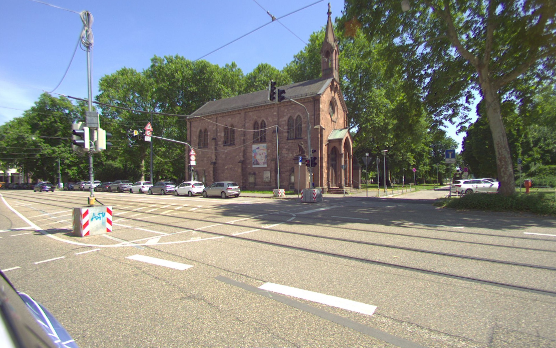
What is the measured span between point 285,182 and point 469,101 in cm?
1758

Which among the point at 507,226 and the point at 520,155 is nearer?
the point at 507,226

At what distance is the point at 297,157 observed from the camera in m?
26.9

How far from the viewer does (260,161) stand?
3272cm

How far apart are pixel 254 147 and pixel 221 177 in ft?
20.2

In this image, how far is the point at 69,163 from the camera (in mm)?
62381

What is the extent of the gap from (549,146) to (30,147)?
9425 cm

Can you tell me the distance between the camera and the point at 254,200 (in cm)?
2399

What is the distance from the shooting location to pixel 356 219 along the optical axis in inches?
421

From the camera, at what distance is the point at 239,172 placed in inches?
1316

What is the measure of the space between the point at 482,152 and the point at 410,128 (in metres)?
29.1

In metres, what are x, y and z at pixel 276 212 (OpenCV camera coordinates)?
(0.11, 1.78, 13.45)

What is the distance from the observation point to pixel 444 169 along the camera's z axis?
253 feet

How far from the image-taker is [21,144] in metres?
55.3

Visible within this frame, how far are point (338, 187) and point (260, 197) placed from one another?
11.5 metres

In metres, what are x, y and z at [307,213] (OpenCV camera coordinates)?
(1.50, 1.76, 12.83)

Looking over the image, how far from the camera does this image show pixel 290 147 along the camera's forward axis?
30612 millimetres

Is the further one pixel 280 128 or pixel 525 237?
pixel 280 128

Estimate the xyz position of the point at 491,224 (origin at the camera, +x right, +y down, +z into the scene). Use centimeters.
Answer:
(710, 162, 941)

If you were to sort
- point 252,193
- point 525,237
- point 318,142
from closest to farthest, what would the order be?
point 525,237 < point 318,142 < point 252,193

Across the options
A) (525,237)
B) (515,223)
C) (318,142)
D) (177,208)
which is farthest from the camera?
(318,142)

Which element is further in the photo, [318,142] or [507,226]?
[318,142]

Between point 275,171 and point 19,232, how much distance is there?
2372 cm
